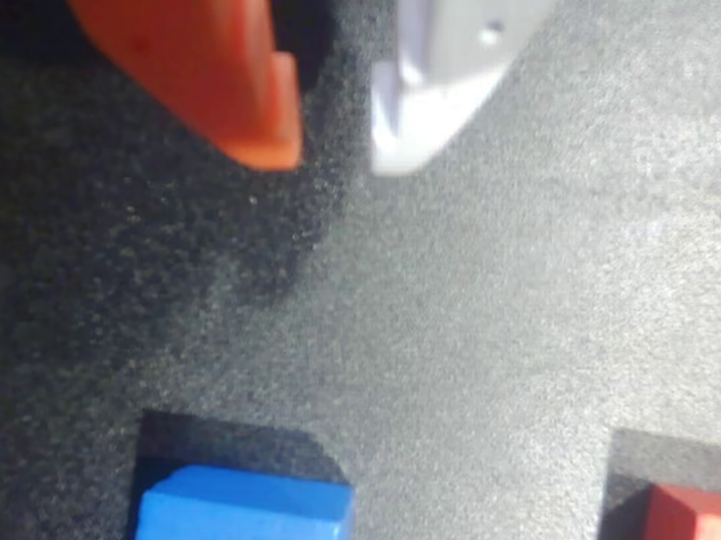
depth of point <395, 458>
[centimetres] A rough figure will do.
16 centimetres.
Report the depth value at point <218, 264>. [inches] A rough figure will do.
7 inches.
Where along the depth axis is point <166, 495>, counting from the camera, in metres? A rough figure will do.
0.13 metres.
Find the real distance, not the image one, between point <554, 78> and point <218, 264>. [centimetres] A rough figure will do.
7 centimetres.
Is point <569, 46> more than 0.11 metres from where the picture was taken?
Yes.
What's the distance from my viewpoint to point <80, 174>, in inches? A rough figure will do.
7 inches.
